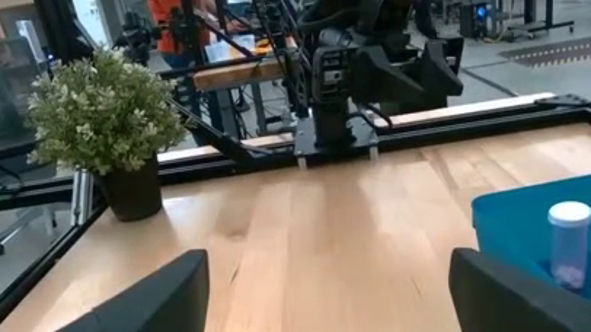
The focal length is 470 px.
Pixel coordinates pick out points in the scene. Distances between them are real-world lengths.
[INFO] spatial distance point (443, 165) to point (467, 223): 0.16 m
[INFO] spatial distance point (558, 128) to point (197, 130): 0.52 m
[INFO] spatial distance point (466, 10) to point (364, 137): 4.18 m
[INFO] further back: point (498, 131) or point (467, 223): point (498, 131)
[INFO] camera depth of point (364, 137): 0.71 m
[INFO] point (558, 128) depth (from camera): 0.68 m
